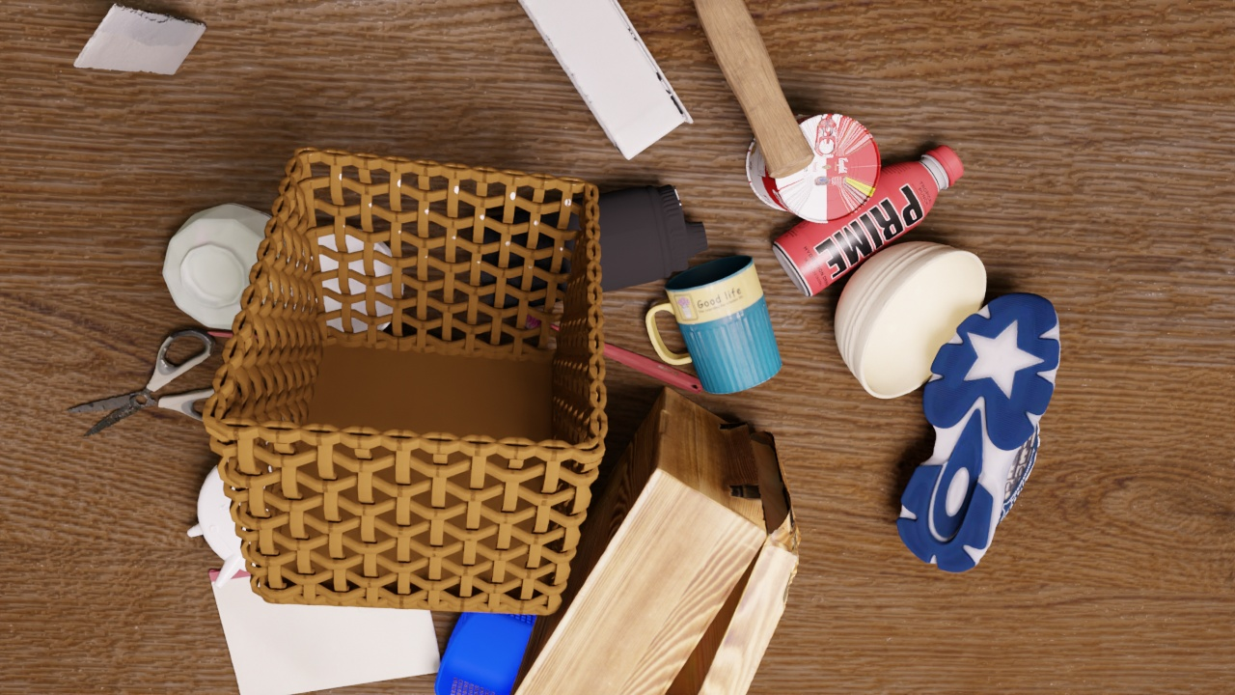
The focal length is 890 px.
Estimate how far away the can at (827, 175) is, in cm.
76.4
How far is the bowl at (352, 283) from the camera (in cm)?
80.0
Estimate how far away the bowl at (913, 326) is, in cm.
81.0
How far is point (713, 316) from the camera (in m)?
0.78
